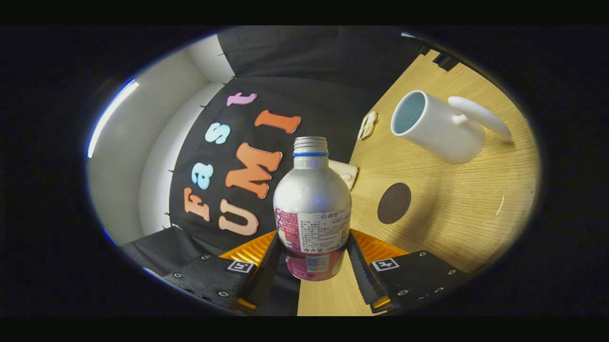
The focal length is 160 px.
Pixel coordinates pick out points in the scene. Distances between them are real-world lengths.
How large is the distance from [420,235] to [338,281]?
0.798ft

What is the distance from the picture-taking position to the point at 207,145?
0.862 meters

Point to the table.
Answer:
[452,213]

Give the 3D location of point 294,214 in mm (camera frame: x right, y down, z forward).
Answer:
(-9, 29, 102)

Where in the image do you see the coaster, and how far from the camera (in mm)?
(393, 203), 210 mm

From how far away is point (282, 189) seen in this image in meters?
0.110

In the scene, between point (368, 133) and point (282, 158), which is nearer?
point (368, 133)

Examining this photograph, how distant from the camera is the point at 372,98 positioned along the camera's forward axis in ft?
2.475

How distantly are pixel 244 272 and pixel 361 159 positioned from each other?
48.0 cm

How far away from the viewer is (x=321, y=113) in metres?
0.805

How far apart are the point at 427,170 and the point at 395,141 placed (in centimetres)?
13.6

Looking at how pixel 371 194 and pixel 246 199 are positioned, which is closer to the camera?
pixel 371 194

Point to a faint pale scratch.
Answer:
(499, 205)

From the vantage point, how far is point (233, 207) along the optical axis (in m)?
0.817

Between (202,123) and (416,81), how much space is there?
4.064 feet

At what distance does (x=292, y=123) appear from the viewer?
832 millimetres

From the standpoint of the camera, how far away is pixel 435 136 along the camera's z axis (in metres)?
0.093

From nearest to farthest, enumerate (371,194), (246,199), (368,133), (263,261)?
(263,261) → (371,194) → (368,133) → (246,199)

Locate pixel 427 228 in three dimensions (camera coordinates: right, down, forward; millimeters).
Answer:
(124, 61, 118)

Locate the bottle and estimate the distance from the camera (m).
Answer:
(312,209), 0.099 m

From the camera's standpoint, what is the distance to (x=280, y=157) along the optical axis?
82.1cm

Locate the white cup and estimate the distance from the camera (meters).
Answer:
(435,125), 0.086 meters
